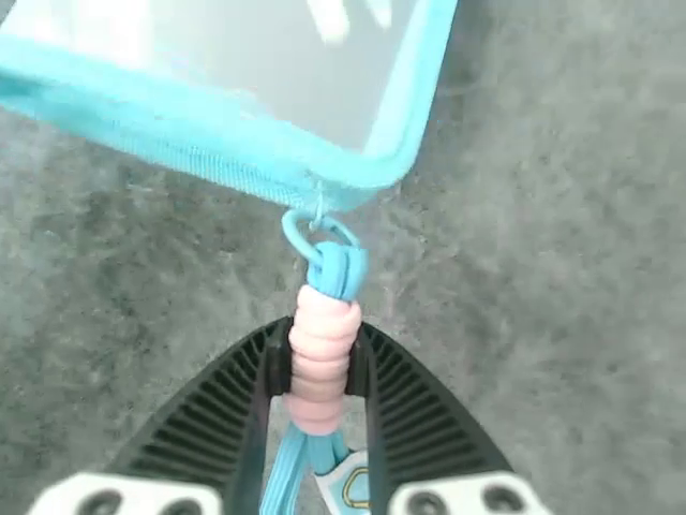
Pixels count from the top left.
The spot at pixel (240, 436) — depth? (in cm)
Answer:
Approximately 8.9cm.
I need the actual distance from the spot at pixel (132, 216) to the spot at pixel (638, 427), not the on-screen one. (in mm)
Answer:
Looks like 258mm.
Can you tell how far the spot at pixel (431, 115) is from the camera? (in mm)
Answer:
Its depth is about 223mm.
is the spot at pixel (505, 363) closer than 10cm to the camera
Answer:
no
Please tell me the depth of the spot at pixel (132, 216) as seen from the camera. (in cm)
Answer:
I'd estimate 21.5cm.
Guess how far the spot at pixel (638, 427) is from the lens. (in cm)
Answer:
23.6cm or so.
